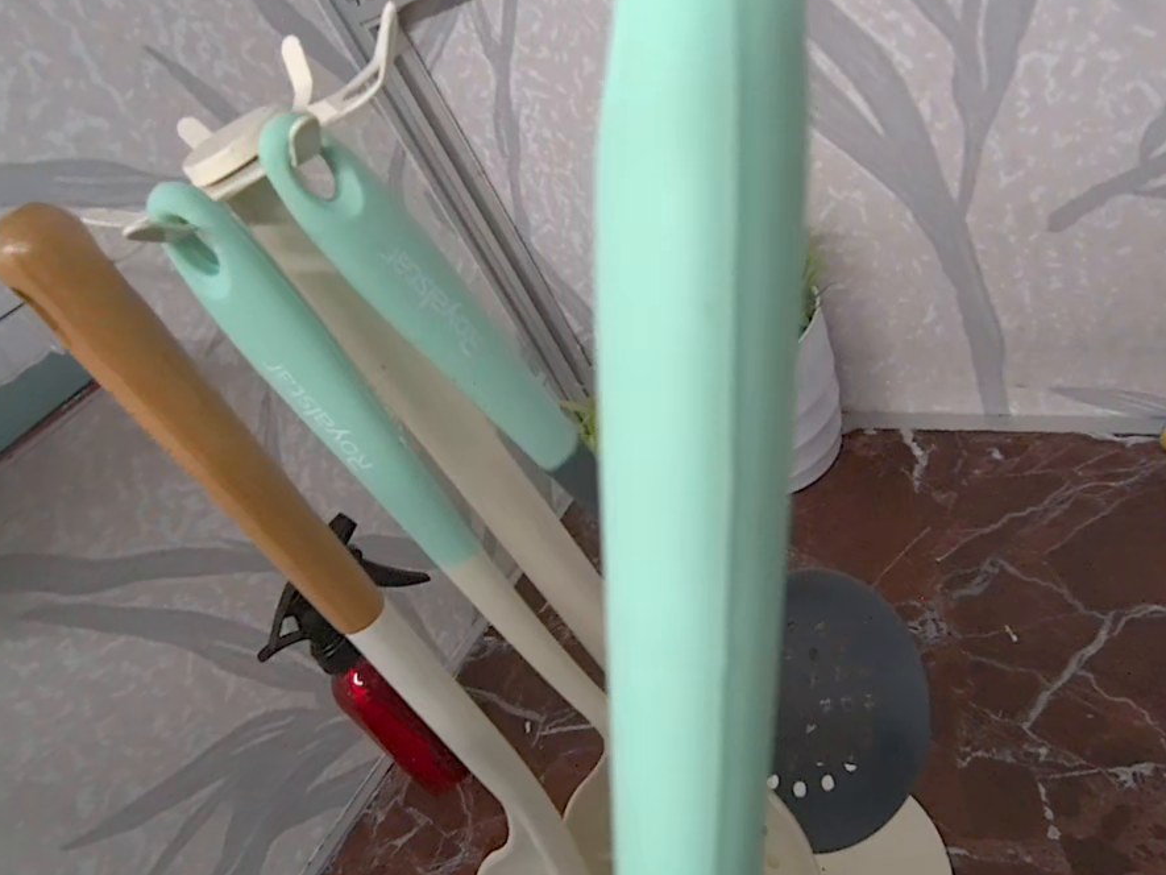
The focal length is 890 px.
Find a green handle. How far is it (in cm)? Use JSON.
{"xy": [216, 253], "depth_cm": 19.1}
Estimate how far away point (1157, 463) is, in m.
0.545
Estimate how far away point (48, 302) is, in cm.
19.1
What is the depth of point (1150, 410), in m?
0.586
